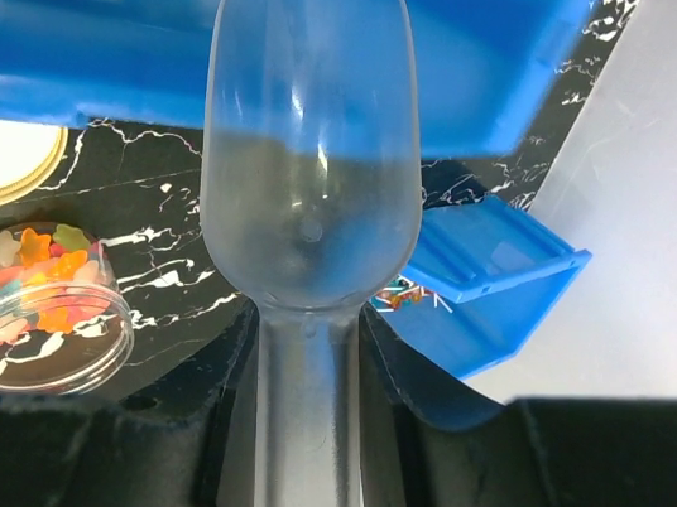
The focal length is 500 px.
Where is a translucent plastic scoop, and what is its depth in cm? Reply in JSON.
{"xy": [312, 175], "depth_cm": 12.3}
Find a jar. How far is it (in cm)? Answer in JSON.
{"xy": [43, 312], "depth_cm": 24.7}
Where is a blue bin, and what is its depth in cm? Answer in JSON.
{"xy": [491, 264], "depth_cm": 40.6}
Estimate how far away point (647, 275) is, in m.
0.503
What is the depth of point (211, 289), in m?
0.384
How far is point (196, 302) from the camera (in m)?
0.385
